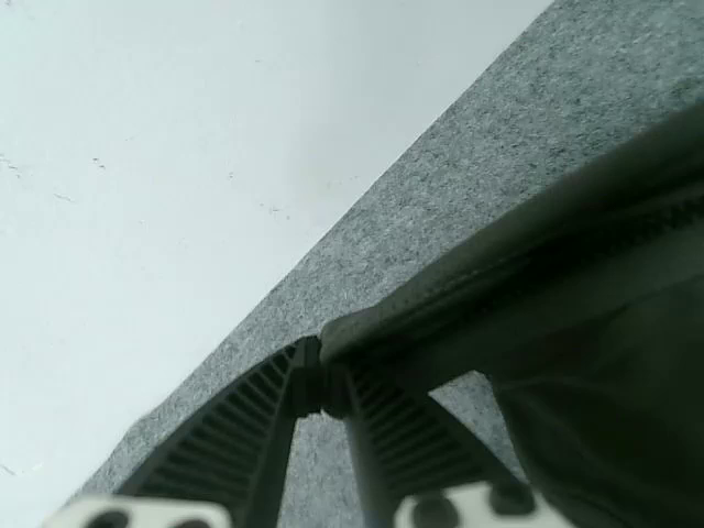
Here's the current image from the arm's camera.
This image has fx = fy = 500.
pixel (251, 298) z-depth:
31 cm
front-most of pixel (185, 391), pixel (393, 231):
pixel (393, 231)
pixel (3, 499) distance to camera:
32 cm
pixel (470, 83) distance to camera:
28 cm
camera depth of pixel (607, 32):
25 cm
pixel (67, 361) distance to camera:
28 cm
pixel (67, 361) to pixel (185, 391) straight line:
7 cm
